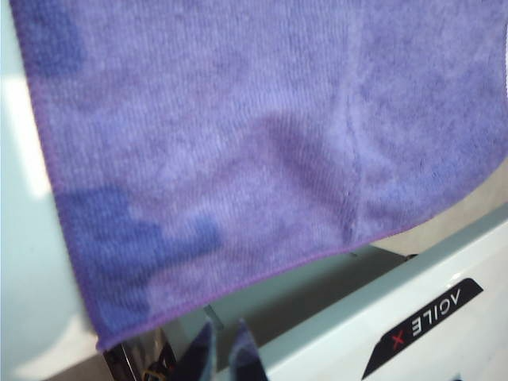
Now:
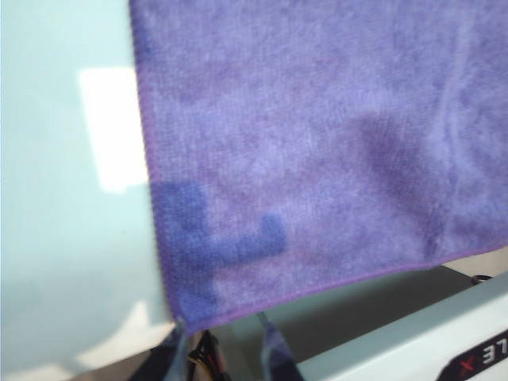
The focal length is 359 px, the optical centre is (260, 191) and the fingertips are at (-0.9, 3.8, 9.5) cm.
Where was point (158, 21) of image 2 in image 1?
[45, 32]
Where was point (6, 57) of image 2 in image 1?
out of view
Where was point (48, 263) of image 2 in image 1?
out of view
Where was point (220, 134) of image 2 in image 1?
[124, 142]
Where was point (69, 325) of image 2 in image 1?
out of view
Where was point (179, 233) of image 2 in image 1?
[92, 244]
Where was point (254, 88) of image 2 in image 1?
[156, 94]
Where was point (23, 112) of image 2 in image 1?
out of view
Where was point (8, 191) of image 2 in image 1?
out of view
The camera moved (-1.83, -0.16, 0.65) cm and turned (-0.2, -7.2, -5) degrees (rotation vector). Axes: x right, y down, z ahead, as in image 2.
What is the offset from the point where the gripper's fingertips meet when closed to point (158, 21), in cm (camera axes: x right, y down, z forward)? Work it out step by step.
Match in image 1: (45, 32)
Lens distortion: small
With the camera's turn undone = (45, 32) rotated by (0.2, 7.2, 5) degrees = (115, 25)
Disparity in x = 115 - 158 = -43 px
Pixels from centre = 115 - 260 = -145 px
Depth = (focal length * move right - pixels from centre * move ahead) / disparity = (359 * (-1.83) - (-145) * 0.65) / (-43) = (-656.97 - (-94.25)) / (-43) = -562.72 / (-43) = 13.1 cm
Right of the camera = (x - centre x) * depth / focal length = (158 - 260) * 13.1 / 359 = -3.7 cm
Down from the camera = (y - centre y) * depth / focal length = (21 - 191) * 13.1 / 359 = -6.2 cm
From the fingertips = (right, down, depth) - fingertips = (-3.7, -6.2, 13.1) - (-0.9, 3.8, 9.5) = (-2.8, -10.0, 3.6) cm
If I closed now, would that point be between the fingertips? no
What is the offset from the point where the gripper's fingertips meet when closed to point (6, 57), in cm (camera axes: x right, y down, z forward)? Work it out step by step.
Match in image 1: out of view, so can't triangulate
Depth by eye: about 11.6 cm
Right of the camera = (x - centre x) * depth / focal length = (6 - 260) * 11.6 / 359 = -8.2 cm
Down from the camera = (y - centre y) * depth / focal length = (57 - 191) * 11.6 / 359 = -4.3 cm
From the fingertips = (right, down, depth) - fingertips = (-8.2, -4.3, 11.6) - (-0.9, 3.8, 9.5) = (-7.3, -8.1, 2.1) cm
If I closed now, would that point be between the fingertips? no
